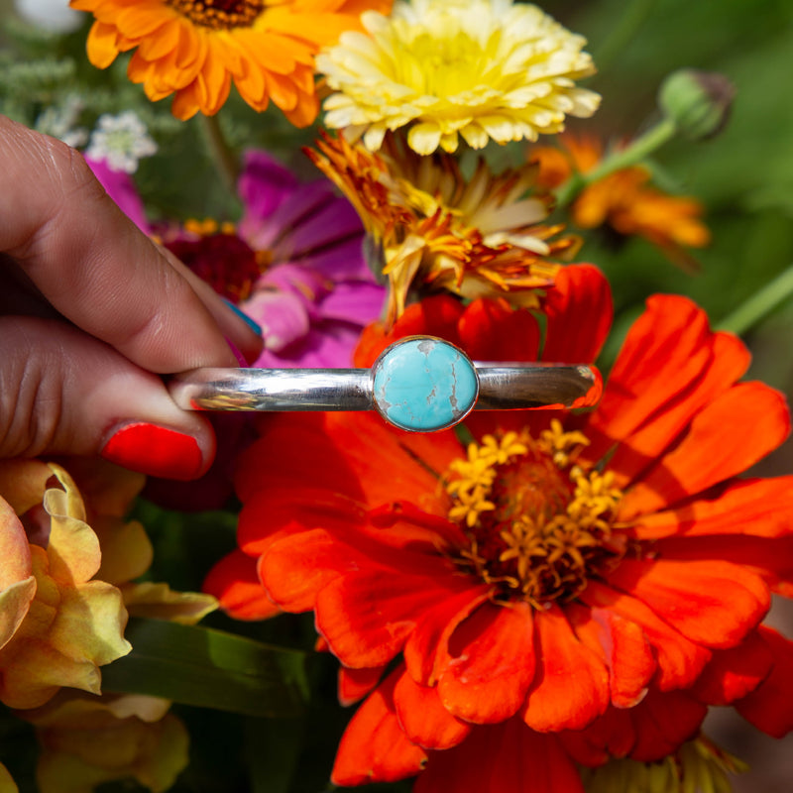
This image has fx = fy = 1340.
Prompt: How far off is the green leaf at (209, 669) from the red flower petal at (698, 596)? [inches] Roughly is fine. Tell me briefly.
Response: Roughly 3 in.

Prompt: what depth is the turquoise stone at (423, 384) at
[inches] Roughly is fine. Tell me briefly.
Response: Somewhere near 7 in.

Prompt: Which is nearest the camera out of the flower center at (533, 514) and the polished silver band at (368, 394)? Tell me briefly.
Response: The polished silver band is the nearer one.

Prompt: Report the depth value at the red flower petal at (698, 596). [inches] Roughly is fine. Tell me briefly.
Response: It's 8 in away.

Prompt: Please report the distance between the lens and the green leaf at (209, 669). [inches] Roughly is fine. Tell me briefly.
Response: Looks like 8 in.

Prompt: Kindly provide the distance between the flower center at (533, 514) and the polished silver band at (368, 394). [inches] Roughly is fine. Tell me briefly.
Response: It comes to 2 in.

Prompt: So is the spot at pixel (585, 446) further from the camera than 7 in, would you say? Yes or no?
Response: yes

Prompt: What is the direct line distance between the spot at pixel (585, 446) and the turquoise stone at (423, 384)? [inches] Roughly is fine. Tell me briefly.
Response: About 2 in.

